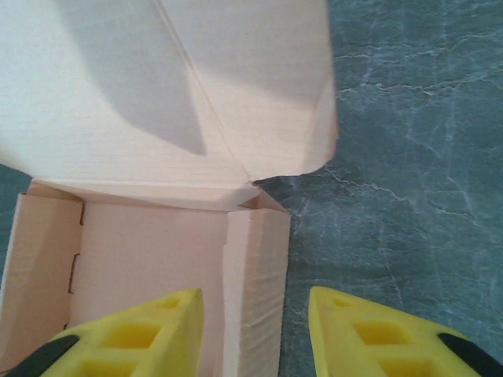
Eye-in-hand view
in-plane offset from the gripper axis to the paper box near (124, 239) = left: 8.3 cm, then down: 4.3 cm
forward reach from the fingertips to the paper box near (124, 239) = 9.1 cm
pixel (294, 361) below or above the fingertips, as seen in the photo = below
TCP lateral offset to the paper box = left: 8.3 cm
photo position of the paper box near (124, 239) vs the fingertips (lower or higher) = higher
